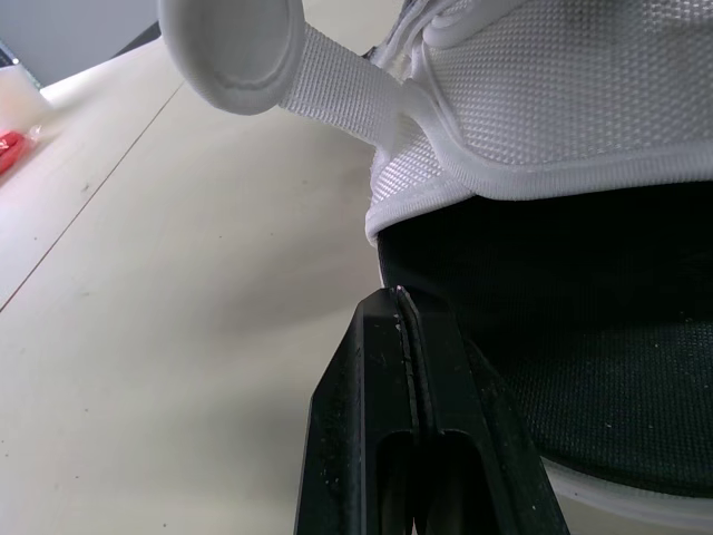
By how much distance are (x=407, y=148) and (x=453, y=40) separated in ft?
0.08

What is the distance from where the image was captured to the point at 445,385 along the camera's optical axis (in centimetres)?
6.1

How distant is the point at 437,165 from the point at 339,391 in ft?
0.17

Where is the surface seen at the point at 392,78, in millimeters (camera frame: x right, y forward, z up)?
(8, 101, 43)

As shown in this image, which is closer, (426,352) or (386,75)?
(426,352)

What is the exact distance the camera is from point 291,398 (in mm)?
112

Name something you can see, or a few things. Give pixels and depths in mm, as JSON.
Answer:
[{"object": "black insole", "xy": [580, 334], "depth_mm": 87}]

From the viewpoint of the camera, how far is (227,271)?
6.22 inches

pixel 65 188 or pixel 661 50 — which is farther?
pixel 65 188

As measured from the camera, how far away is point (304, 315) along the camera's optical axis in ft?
0.42

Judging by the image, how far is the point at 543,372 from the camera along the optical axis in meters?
0.08

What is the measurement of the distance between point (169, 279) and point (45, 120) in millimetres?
393

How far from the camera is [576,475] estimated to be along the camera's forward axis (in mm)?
73

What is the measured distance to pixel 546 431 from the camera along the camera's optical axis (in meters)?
0.08

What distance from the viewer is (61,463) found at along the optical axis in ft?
0.42

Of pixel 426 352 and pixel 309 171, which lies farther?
pixel 309 171

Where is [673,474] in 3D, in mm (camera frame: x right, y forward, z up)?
(51, 71, -34)
